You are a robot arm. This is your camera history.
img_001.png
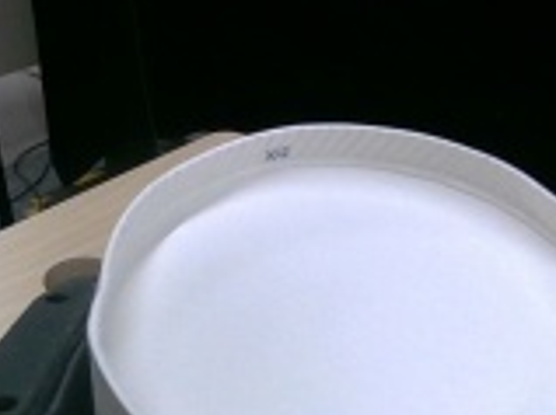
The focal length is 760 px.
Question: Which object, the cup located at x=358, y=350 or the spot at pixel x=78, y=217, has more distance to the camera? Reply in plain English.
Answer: As for the cup located at x=358, y=350 and the spot at pixel x=78, y=217, the farther away is the spot at pixel x=78, y=217.

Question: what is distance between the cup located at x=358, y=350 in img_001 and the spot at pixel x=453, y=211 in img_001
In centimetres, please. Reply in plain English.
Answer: Between the cup located at x=358, y=350 in img_001 and the spot at pixel x=453, y=211 in img_001, the distance is 2.6 cm.

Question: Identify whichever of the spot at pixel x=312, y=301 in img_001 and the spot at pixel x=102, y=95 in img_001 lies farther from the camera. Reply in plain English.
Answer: Out of the spot at pixel x=312, y=301 in img_001 and the spot at pixel x=102, y=95 in img_001, the one further from the camera is the spot at pixel x=102, y=95 in img_001.

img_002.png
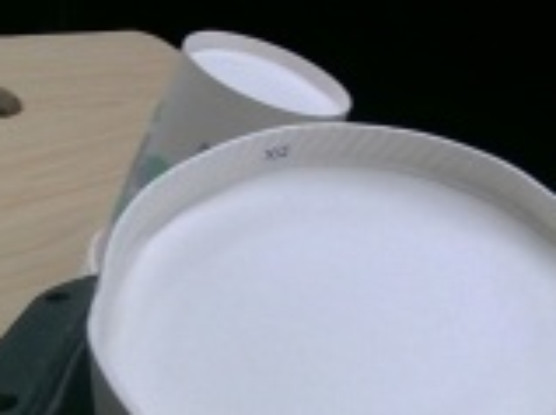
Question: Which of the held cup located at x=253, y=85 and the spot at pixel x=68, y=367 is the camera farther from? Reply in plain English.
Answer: Measured from the camera, the farther of the held cup located at x=253, y=85 and the spot at pixel x=68, y=367 is the held cup located at x=253, y=85.

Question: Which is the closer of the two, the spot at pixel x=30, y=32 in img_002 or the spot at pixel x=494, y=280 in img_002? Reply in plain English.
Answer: Between the spot at pixel x=494, y=280 in img_002 and the spot at pixel x=30, y=32 in img_002, the nearer to the camera turns out to be the spot at pixel x=494, y=280 in img_002.

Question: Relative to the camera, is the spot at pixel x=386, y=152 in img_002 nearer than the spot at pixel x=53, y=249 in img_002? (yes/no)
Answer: yes

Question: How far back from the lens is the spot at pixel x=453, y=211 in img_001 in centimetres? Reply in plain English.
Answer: The spot at pixel x=453, y=211 in img_001 is at a depth of 9.7 cm.

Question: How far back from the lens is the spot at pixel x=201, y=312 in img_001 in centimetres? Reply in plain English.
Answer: Along the camera's viewing axis, the spot at pixel x=201, y=312 in img_001 is 8.3 cm out.

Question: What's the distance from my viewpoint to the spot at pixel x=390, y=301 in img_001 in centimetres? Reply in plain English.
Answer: The distance from the camera to the spot at pixel x=390, y=301 in img_001 comes out to 8.5 cm.

